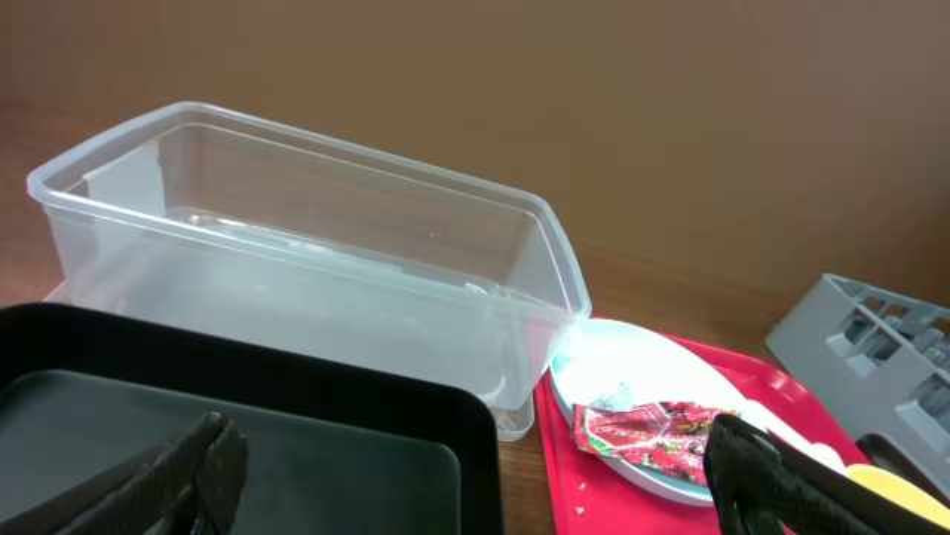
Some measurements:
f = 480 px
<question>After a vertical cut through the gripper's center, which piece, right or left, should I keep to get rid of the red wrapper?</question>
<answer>left</answer>
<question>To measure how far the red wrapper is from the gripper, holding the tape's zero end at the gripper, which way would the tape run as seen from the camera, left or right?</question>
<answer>right</answer>
